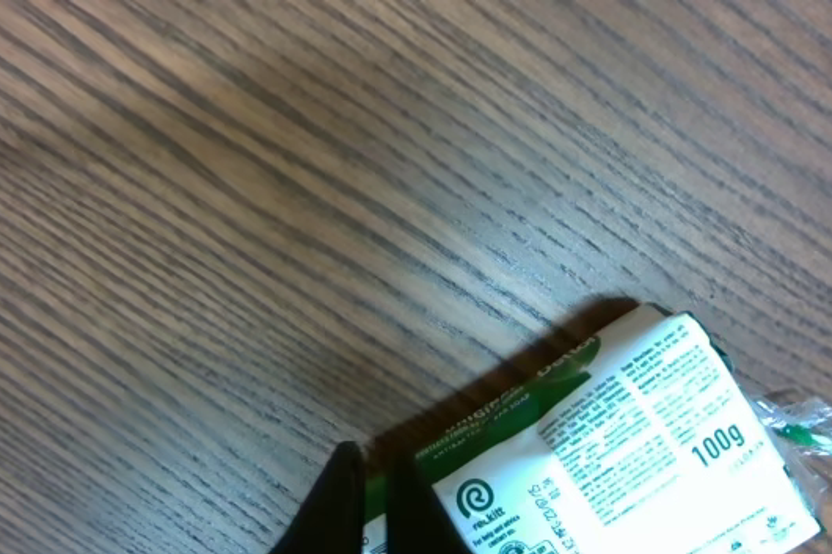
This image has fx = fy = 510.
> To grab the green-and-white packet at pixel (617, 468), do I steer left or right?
Confirmed: right.
